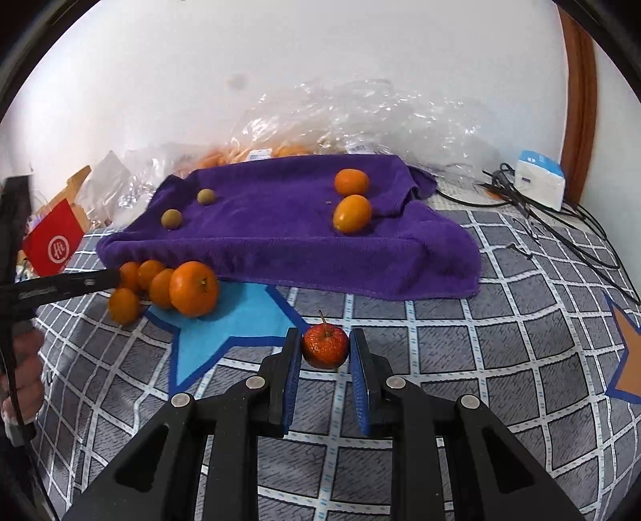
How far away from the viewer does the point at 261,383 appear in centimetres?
7.3

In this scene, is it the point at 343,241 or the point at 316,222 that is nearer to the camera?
the point at 343,241

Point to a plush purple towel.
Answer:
[280,237]

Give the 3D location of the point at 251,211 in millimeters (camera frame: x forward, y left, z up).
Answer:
(277, 87, 72)

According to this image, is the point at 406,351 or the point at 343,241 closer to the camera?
the point at 406,351

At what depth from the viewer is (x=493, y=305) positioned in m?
0.151

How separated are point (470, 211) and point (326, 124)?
28.3 cm

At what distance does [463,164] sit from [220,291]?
388 millimetres

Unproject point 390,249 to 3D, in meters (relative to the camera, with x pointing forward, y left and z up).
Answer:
(0.157, -0.043, 0.015)

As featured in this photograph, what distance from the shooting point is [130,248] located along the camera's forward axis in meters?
0.201

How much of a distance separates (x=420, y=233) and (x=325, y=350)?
0.103m

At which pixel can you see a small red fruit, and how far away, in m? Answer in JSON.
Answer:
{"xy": [324, 346], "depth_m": 0.107}

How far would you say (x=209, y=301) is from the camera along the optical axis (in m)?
0.166

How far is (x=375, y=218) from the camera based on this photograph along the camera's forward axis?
23.4 centimetres

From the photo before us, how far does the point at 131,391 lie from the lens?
12.1 cm

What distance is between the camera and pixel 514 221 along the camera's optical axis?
221mm

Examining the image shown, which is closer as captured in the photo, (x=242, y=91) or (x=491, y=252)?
(x=491, y=252)

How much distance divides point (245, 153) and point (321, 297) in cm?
35.0

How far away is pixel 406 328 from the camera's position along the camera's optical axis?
5.94 inches

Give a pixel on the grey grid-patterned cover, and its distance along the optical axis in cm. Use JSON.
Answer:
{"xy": [500, 341], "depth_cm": 13.0}
